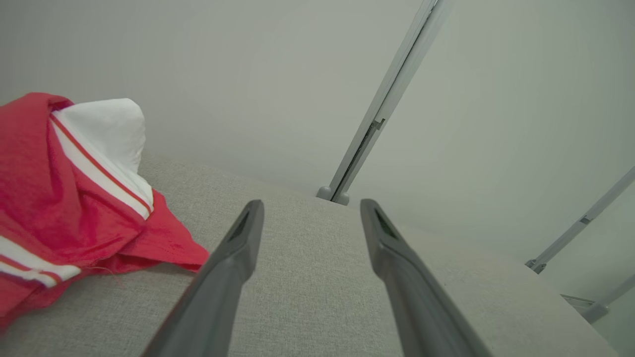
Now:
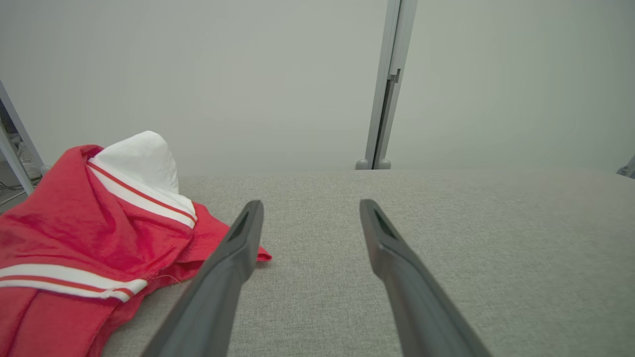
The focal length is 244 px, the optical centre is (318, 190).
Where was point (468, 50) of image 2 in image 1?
[444, 124]
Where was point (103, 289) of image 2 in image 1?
[28, 268]
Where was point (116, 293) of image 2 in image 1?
[42, 276]
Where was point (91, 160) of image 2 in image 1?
[55, 114]
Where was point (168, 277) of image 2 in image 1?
[103, 269]
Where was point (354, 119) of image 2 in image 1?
[331, 148]
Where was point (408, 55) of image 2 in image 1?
[395, 110]
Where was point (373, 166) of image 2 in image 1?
[333, 197]
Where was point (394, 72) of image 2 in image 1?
[378, 120]
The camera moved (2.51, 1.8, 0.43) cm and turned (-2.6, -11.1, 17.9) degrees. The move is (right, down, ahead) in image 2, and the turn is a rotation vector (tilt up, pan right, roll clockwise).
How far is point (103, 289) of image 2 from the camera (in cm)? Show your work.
Match in image 1: (28, 268)
Lens distortion: too large to triangulate
Estimated depth ≈ 16.2 cm
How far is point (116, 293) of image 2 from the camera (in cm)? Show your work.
Match in image 1: (42, 276)
Lens distortion: too large to triangulate
Estimated depth ≈ 16.0 cm
